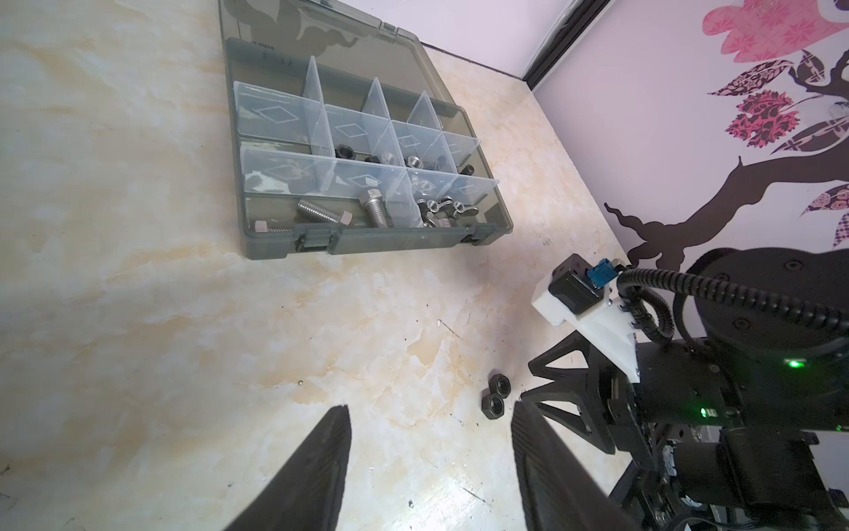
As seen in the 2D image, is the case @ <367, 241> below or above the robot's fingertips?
Above
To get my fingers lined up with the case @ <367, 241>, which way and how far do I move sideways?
54 millimeters left
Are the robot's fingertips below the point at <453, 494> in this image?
No
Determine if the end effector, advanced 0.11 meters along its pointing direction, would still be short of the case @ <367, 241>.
Yes
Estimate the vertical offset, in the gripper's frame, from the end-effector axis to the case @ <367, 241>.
26 millimeters down
